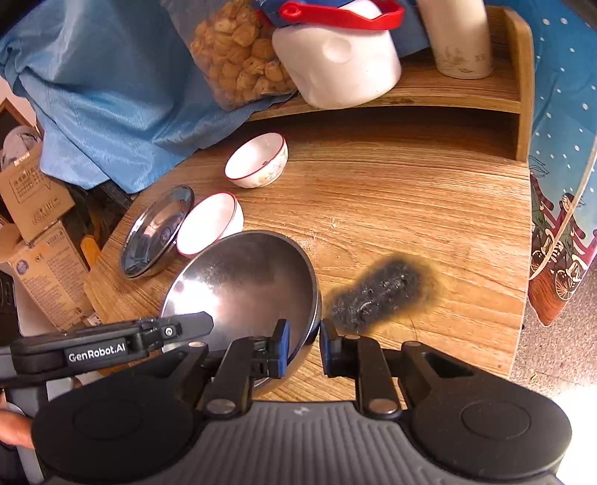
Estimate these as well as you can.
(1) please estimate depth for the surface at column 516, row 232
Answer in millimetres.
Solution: The camera is 173mm from the surface at column 516, row 232.
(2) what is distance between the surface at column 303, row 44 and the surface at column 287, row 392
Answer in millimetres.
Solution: 284mm
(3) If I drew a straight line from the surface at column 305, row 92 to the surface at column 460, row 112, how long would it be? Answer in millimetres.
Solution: Around 196mm, point to point.
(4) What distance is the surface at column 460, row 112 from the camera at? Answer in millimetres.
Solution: Maybe 266mm.
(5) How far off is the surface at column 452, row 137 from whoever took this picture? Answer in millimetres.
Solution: I'd say 252mm.
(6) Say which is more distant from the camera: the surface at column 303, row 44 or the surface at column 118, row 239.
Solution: I think the surface at column 118, row 239.
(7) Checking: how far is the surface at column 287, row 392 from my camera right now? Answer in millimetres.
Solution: About 193mm.
